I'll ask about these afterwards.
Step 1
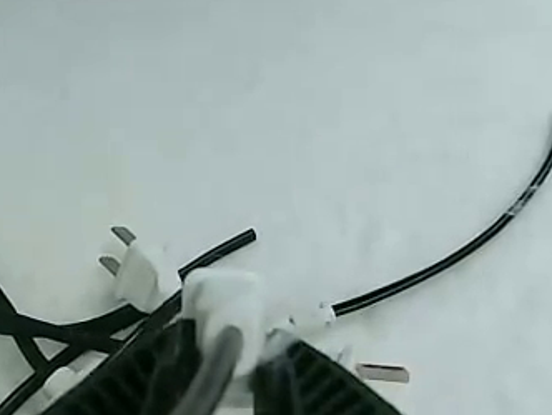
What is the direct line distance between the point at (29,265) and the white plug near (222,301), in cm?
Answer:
~17.6 cm.
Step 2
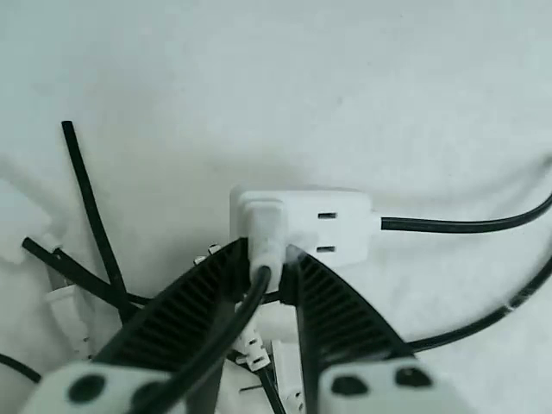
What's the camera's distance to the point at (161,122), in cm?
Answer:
~21.2 cm.
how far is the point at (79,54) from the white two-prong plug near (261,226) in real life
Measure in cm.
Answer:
~17.1 cm.
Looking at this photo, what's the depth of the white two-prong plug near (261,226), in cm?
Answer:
~13.2 cm.
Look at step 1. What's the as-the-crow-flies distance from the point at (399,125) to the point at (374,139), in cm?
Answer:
~1.2 cm.
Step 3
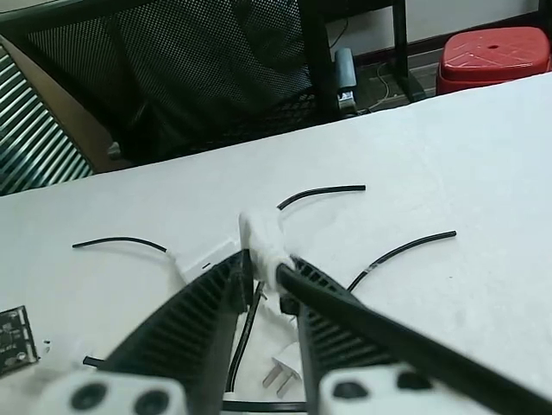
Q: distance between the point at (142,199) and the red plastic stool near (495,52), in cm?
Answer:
~109.7 cm.
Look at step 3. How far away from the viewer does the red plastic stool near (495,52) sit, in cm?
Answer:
~110.1 cm.
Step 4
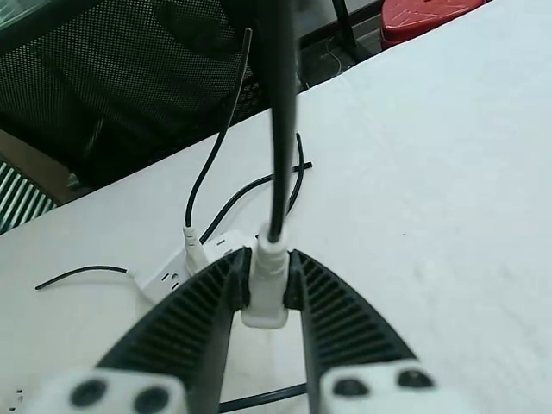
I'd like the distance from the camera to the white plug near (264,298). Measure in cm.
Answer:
~12.6 cm.
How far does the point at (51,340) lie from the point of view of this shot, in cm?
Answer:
~33.2 cm.
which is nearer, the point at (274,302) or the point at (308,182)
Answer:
The point at (274,302).
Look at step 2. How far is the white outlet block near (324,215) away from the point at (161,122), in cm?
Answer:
~11.6 cm.
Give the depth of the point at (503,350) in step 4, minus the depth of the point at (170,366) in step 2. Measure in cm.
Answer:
11.6 cm.
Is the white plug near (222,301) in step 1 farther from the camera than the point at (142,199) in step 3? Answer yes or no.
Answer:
No.
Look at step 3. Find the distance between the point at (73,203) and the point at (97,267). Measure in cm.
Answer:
~13.3 cm.
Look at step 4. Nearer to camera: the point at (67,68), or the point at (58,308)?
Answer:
The point at (58,308).
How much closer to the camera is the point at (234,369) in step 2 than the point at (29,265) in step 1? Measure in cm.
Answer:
10.7 cm.
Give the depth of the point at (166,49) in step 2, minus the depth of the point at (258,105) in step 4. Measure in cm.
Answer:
-48.1 cm.
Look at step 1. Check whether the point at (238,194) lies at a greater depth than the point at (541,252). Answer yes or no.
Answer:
Yes.
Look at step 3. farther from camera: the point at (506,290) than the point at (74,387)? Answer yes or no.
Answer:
Yes.
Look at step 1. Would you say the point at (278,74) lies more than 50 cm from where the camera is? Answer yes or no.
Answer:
No.
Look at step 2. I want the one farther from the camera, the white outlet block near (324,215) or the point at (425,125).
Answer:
The point at (425,125).
